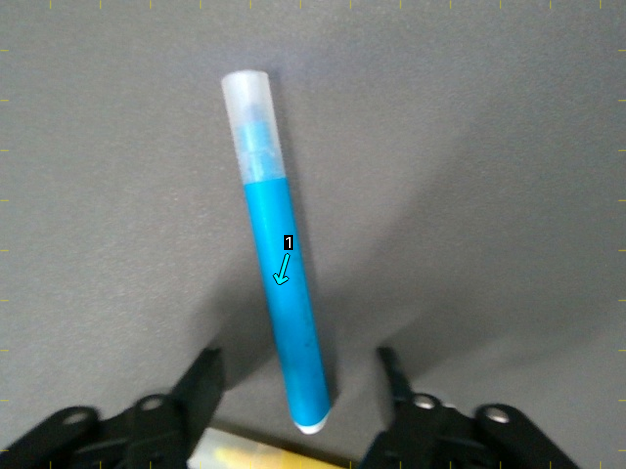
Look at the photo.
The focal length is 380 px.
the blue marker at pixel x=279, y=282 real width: 1.5 cm.
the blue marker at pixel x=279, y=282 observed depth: 13.1 cm.
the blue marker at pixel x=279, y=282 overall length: 13.3 cm.
